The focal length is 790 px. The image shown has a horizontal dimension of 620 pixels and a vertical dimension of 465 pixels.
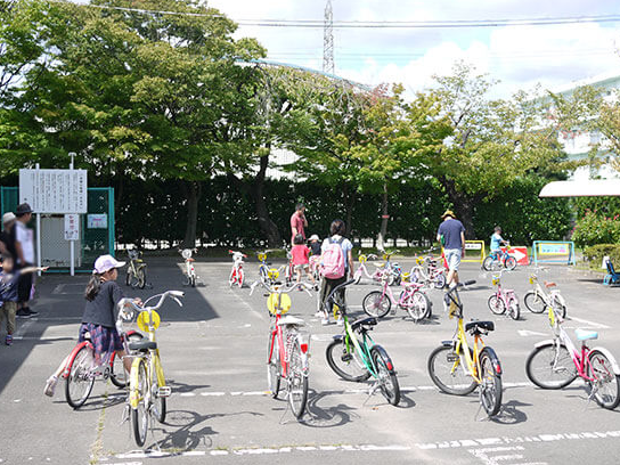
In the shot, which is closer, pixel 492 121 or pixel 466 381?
pixel 466 381

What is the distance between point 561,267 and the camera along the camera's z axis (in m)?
27.2

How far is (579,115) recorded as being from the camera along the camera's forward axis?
48.6 m

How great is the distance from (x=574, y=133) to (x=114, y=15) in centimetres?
3400

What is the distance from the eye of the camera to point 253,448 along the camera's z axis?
267 inches

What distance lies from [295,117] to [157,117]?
18.0 feet

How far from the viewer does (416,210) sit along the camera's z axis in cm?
3662

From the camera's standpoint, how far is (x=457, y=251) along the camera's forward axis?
16536 millimetres

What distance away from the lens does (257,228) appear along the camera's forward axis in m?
34.2

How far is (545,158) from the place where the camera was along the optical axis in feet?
137

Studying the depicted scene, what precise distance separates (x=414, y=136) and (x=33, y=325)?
2139 centimetres

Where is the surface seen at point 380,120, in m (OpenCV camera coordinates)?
(2.93, -4.70, 33.22)

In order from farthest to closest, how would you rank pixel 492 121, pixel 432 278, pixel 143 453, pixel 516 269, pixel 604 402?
pixel 492 121
pixel 516 269
pixel 432 278
pixel 604 402
pixel 143 453

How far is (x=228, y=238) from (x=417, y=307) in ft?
65.1

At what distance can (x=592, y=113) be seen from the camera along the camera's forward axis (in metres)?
49.5

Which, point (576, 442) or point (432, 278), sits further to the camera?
point (432, 278)

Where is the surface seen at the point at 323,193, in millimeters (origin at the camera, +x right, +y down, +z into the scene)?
(586, -1759, 35440)

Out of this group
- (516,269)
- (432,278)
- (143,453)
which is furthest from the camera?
(516,269)

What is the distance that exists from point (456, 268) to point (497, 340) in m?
4.21

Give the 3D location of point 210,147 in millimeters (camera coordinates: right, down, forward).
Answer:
(-3688, -3137, 29293)

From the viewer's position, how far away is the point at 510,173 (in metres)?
36.4

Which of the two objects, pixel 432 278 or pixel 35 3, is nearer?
pixel 432 278

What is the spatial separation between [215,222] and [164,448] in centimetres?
2694
